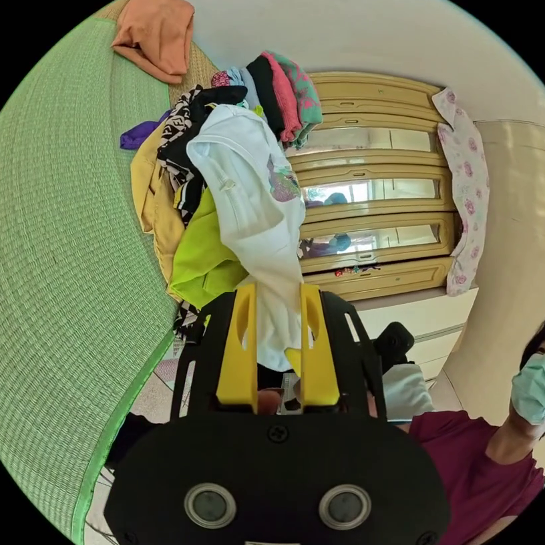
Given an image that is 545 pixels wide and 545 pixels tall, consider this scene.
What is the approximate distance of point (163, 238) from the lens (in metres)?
0.273

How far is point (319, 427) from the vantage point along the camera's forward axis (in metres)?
0.043

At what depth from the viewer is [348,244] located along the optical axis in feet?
4.424

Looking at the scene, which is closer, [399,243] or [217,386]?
[217,386]

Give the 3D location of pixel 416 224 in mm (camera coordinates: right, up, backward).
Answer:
(1120, 409, -1198)

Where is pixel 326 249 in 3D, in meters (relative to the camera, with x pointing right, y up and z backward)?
(0.407, 0.177, -1.378)

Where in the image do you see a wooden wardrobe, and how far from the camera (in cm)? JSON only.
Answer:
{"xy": [369, 186], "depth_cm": 116.2}

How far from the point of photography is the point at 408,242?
1.283 metres

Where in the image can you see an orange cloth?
(155, 29)

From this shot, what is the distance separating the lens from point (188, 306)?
0.998ft

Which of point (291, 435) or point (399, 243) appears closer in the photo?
point (291, 435)

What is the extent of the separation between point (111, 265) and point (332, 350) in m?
0.271

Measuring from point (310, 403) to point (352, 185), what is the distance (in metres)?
1.408

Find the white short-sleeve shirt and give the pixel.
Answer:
[249,192]

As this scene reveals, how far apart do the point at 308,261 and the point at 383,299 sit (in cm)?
82.2

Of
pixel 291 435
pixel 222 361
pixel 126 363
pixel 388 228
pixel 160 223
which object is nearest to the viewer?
pixel 291 435

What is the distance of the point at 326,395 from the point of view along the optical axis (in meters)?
0.057

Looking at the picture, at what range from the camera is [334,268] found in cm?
141.2

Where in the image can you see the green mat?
(42, 233)

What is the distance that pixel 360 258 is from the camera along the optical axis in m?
1.338

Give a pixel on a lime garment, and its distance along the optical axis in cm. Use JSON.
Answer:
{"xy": [206, 260], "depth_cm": 28.5}

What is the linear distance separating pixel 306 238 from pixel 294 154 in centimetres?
58.9
